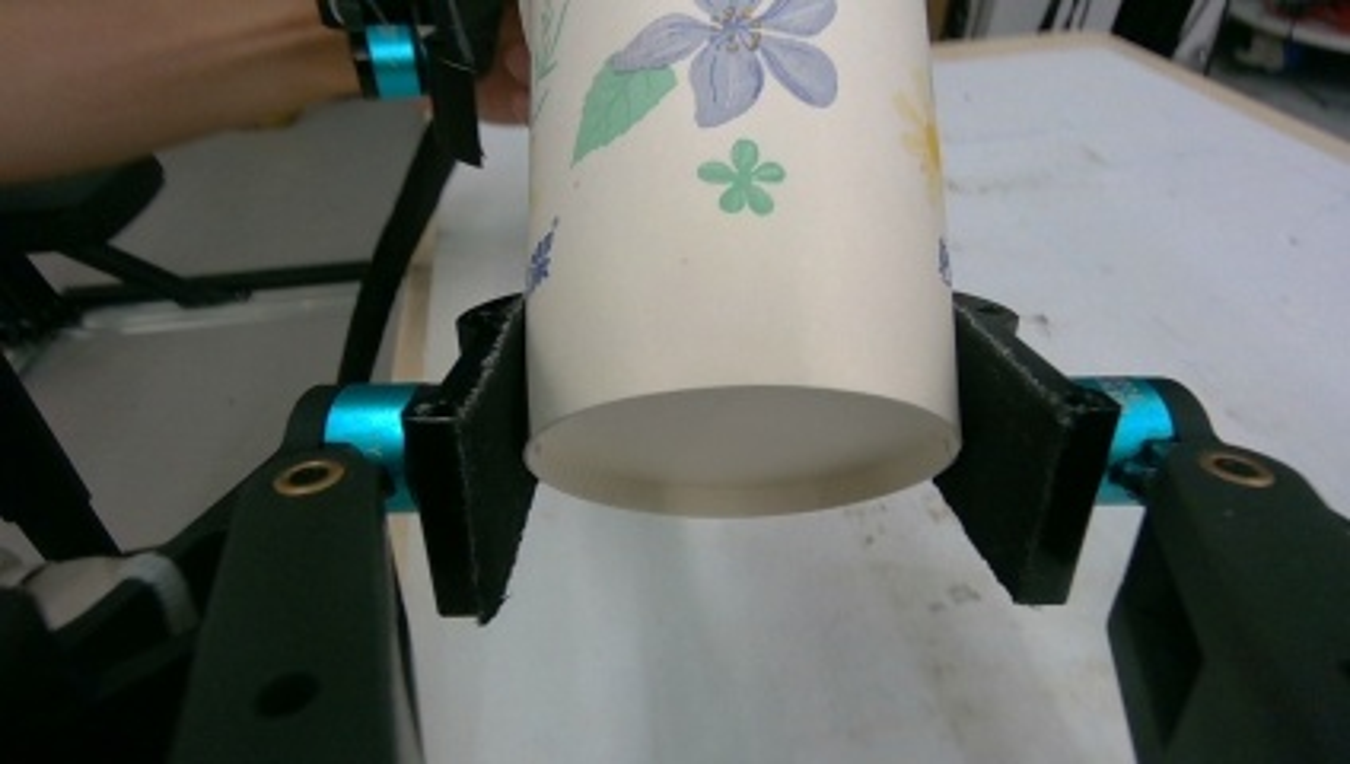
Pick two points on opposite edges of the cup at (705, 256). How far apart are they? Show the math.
Actual span ≈ 5.3 cm
Opposite edges: (528, 258), (945, 255)
Span in the image = √((945 - 528)² + (258 - 255)²) = 417 px
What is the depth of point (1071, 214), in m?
0.357
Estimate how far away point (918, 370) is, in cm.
8.0
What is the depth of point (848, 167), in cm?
8.0
